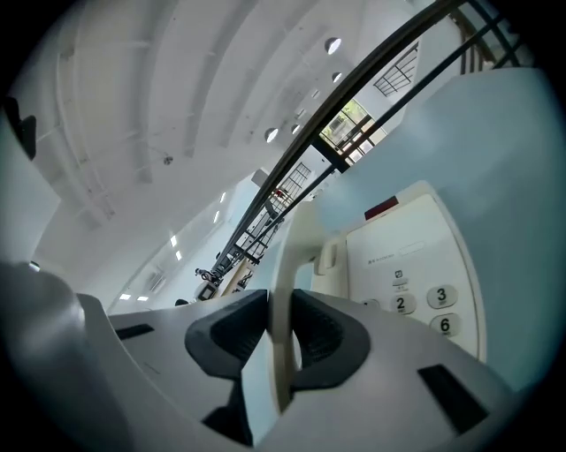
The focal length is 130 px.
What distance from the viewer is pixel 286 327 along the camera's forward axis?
0.283 ft

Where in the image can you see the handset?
(292, 257)

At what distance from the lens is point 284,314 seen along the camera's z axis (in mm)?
89
